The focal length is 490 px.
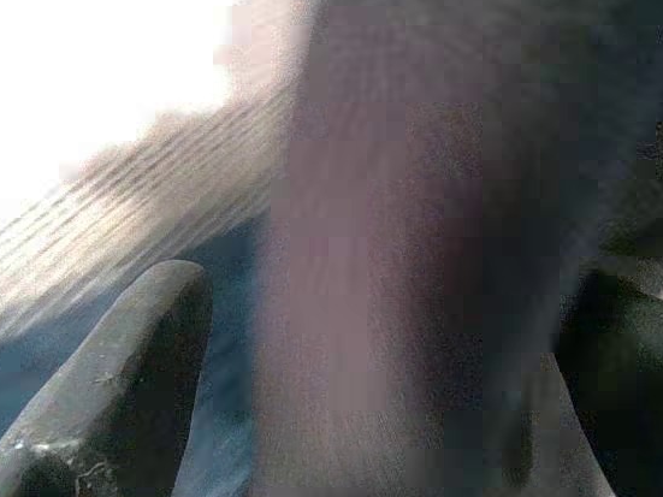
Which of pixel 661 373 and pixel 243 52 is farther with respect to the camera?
pixel 243 52

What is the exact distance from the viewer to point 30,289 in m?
0.187

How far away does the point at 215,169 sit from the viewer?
0.207 meters

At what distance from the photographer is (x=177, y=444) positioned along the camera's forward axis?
0.079 metres

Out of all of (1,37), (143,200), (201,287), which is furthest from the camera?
(143,200)

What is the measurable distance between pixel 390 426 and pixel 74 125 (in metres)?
0.139

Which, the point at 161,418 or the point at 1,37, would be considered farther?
the point at 1,37

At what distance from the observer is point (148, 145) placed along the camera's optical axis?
17.7cm

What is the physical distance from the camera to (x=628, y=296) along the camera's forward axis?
3.19 inches

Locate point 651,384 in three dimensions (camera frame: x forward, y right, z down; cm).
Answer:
(7.1, 4.7, 2.0)

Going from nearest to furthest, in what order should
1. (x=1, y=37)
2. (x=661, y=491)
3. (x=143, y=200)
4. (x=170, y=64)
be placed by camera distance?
1. (x=661, y=491)
2. (x=1, y=37)
3. (x=170, y=64)
4. (x=143, y=200)

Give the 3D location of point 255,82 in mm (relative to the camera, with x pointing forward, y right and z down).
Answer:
(190, -30, -65)

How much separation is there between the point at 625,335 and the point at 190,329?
7.2cm

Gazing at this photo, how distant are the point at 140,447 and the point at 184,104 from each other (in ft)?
0.454

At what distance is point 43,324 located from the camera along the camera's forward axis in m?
0.203

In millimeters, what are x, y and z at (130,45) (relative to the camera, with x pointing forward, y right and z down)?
(148, -62, -63)

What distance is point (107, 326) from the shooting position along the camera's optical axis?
0.237 ft

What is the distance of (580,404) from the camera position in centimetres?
8.7

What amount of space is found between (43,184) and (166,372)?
11.8 centimetres

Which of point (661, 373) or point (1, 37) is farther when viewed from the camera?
point (1, 37)

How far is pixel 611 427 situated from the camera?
0.078m

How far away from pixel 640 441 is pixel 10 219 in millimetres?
181
